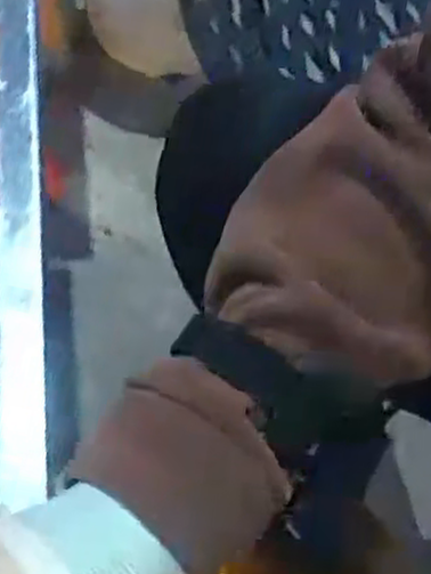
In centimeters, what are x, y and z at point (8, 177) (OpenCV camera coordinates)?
(-11.8, -6.2, 48.0)

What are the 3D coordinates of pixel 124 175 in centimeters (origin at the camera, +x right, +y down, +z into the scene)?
(-10.7, -13.3, 100.6)

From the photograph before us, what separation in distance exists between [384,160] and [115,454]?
0.16 metres

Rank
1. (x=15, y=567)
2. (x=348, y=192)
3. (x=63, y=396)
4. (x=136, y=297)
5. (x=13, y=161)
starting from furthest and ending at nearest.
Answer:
(x=136, y=297), (x=63, y=396), (x=13, y=161), (x=348, y=192), (x=15, y=567)

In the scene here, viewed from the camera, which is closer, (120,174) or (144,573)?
(144,573)

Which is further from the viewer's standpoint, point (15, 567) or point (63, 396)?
point (63, 396)

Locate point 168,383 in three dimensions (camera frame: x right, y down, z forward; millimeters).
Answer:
(-18, 36, 321)

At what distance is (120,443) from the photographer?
12.60 inches

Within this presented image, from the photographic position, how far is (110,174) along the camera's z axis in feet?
3.27

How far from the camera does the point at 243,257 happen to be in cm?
36.2

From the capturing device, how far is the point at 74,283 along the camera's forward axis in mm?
917

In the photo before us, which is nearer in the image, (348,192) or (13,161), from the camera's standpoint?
(348,192)

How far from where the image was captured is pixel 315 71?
31.78 inches

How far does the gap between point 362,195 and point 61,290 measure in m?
0.60

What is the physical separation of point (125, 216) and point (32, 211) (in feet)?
1.65

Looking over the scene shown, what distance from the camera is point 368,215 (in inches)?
13.87

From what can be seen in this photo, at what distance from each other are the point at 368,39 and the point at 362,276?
19.83 inches

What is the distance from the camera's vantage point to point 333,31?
0.80 metres

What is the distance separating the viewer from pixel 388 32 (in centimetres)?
79.6

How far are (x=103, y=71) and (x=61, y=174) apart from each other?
0.466 ft

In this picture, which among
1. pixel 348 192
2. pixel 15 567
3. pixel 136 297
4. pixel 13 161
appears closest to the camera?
pixel 15 567

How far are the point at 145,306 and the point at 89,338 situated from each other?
77 millimetres

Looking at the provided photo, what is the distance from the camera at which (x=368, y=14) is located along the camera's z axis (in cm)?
79.3
